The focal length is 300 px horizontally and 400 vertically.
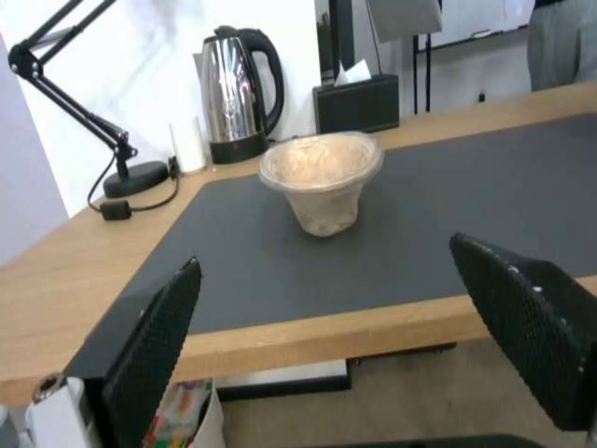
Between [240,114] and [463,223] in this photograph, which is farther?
[240,114]

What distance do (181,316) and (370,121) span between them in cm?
71.9

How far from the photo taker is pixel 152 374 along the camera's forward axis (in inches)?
3.16

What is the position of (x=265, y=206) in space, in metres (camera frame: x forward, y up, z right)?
(0.466, 0.024, -0.050)

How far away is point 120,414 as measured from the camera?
0.07 meters

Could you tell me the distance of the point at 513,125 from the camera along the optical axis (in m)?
0.58

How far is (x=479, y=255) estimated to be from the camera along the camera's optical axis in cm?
10.2

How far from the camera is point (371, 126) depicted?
0.75m

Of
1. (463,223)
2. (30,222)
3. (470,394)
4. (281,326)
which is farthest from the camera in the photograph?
(470,394)

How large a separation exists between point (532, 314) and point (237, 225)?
1.217 ft

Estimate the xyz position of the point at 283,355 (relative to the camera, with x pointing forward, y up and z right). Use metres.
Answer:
(0.217, -0.069, -0.010)

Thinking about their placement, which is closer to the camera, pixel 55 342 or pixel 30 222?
pixel 55 342

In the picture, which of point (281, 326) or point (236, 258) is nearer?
point (281, 326)

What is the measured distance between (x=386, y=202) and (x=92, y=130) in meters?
0.64

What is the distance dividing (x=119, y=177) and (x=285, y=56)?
47.1 centimetres

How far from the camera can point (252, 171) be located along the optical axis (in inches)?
25.82

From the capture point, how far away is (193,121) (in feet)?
2.29

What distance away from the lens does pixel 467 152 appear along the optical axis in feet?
1.67

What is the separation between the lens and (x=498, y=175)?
414mm

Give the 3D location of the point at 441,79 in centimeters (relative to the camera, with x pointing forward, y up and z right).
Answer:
(272.8, 100.4, 131.1)

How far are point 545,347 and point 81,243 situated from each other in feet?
1.86

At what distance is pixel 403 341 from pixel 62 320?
12.62 inches

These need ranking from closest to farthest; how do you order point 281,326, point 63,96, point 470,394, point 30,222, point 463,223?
point 281,326 < point 463,223 < point 63,96 < point 30,222 < point 470,394
